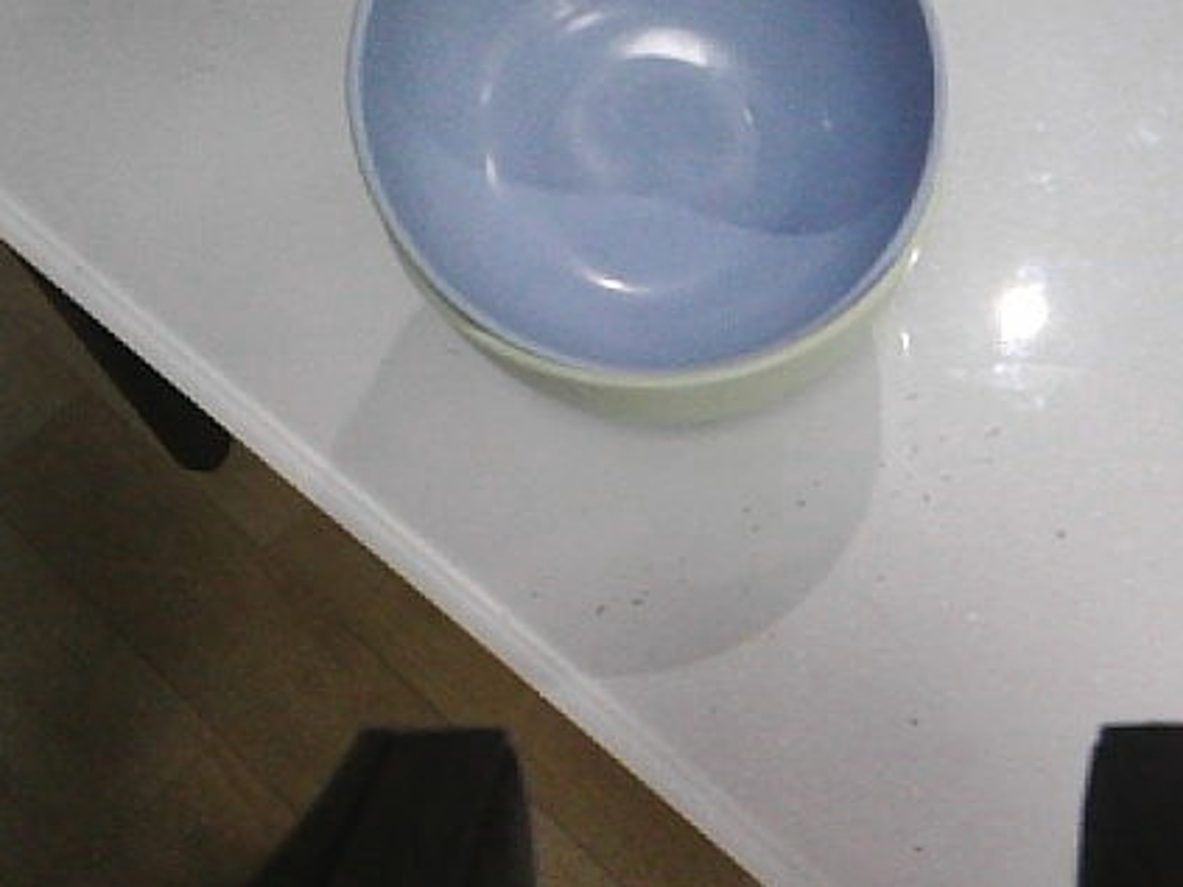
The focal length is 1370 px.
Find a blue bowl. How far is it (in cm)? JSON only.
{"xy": [644, 62], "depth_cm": 36.8}
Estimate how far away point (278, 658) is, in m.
1.10
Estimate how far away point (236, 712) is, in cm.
108.5
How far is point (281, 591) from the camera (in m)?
1.13
